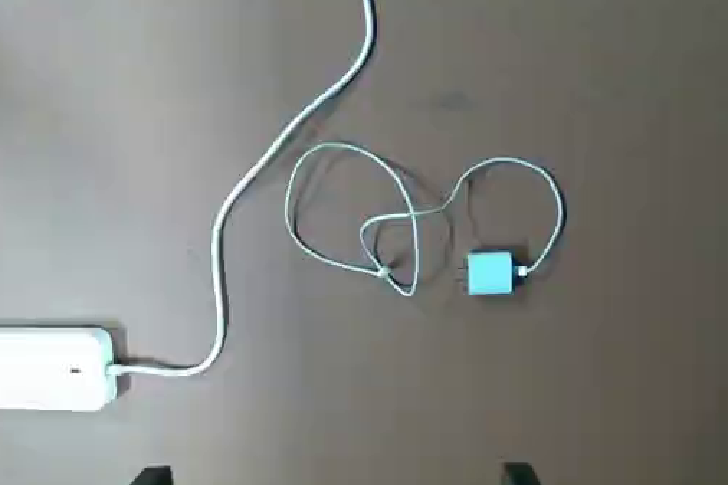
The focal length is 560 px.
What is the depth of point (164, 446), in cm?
64.8
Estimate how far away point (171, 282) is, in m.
0.612
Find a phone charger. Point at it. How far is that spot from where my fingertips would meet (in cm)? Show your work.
Where the fingertips would meet: pixel (342, 469), depth ≈ 15.6 cm
Phone charger: pixel (46, 369), depth ≈ 60.8 cm
Ahead = object depth − fingertip depth = 60.8 − 15.6 = 45.2 cm
Right of the fingertips ≈ -35.0 cm
Down from the fingertips ≈ 5.0 cm
Distance = √(ahead² + right² + down²) = √(45.2² + (-35.0)² + 5.0²) = 57.4 cm
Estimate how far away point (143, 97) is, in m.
0.577
